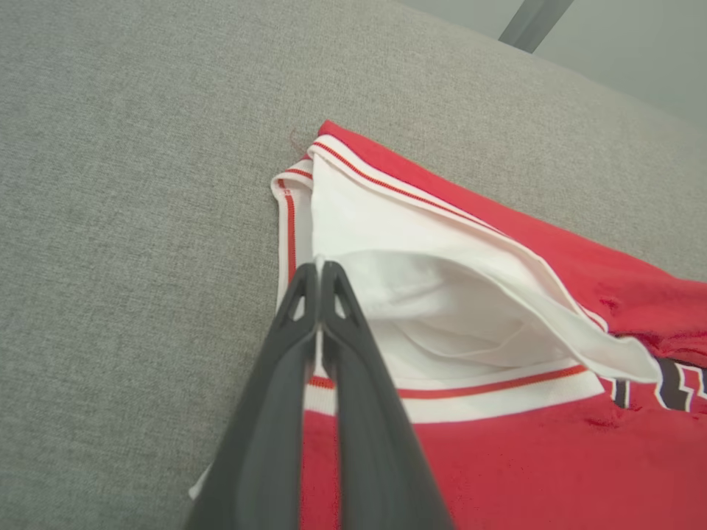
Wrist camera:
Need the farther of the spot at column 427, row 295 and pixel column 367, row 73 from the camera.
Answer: Pixel column 367, row 73
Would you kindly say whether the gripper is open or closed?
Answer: The gripper looks closed or very nearly closed, with its fingertips together.
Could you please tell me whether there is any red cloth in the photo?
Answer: Yes, there is.
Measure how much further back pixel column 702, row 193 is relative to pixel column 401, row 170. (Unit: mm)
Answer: Approx. 124 millimetres
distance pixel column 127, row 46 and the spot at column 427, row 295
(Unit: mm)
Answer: Approx. 226 millimetres
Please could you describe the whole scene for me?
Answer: A dark two-fingered gripper reaches in from the bottom of the view, with its tips at a piece of red and white cloth. The cloth has striped trim and lies partly folded on a grey, textured surface. A paler area with a darker grey strip can be seen at the top right.
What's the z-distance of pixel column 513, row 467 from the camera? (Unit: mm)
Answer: Approx. 160 millimetres
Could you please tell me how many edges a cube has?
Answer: Twelve edges.
